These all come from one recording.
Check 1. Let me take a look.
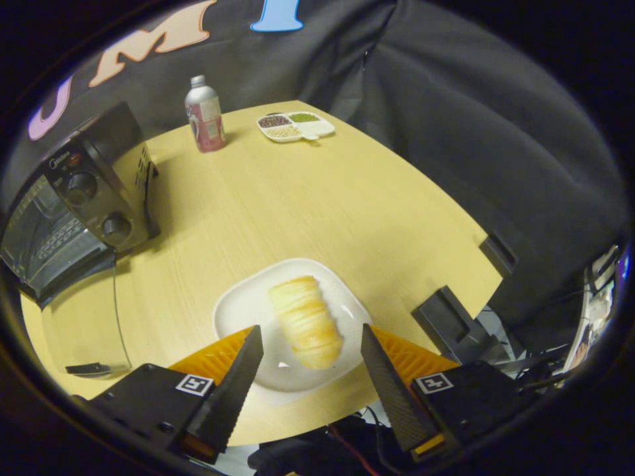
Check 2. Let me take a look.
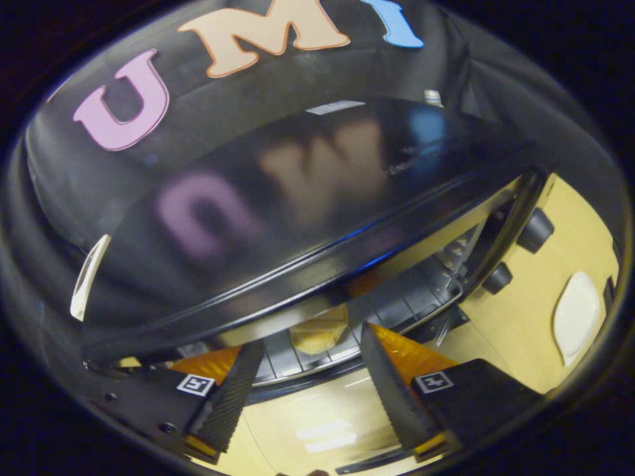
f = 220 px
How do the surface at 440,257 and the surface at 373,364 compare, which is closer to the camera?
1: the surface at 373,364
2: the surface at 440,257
1: the surface at 373,364
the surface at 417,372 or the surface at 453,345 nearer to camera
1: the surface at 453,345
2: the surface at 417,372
2: the surface at 417,372
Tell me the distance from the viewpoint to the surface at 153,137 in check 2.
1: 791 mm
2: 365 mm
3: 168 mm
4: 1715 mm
2: 365 mm
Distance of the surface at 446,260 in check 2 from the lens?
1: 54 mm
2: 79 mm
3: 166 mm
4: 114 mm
3: 166 mm
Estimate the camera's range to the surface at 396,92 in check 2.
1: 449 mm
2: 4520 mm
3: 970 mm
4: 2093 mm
1: 449 mm
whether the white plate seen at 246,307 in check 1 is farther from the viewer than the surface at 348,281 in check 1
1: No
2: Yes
1: No
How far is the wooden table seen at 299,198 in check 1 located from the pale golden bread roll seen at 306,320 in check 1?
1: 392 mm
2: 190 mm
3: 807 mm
2: 190 mm
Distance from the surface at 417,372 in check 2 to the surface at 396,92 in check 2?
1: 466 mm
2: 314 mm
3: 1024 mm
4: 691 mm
4: 691 mm
